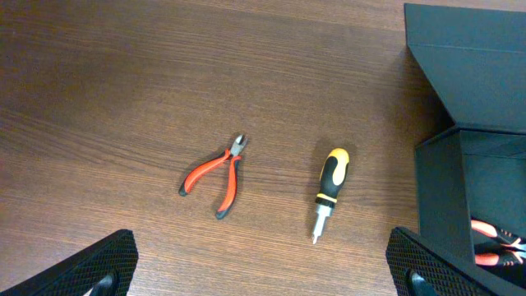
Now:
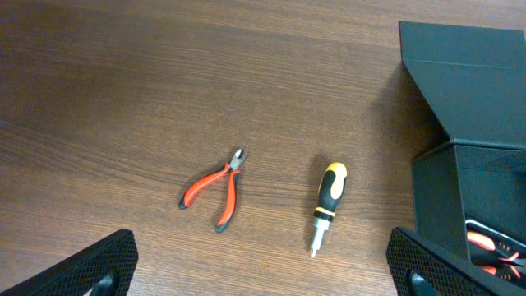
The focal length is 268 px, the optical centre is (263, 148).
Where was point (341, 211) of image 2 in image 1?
[343, 198]
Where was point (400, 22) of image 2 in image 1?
[405, 4]
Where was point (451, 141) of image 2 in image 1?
[457, 126]
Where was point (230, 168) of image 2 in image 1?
[230, 155]
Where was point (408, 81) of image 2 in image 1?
[412, 66]
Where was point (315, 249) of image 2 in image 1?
[316, 235]
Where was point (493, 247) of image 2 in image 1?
[495, 234]
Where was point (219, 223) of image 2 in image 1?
[219, 209]
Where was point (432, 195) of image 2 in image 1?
[435, 181]
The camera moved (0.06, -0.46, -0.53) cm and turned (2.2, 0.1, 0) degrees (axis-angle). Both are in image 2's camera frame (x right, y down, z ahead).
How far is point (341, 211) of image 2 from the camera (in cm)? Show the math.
In image 1: (343, 198)
Lens distortion: small
With the camera's turn undone = (343, 198) rotated by (-2.2, -0.1, 0) degrees = (343, 209)
Parallax in x = 343 - 341 = 2 px, too small to triangulate
Depth by eye: about 34.6 cm
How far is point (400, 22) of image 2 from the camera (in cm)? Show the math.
In image 1: (405, 4)
Lens distortion: small
With the camera's turn undone = (405, 4) rotated by (-2.2, -0.1, 0) degrees = (402, 17)
Parallax in y = 17 - 22 = -5 px, too small to triangulate
Depth by eye: about 44.4 cm
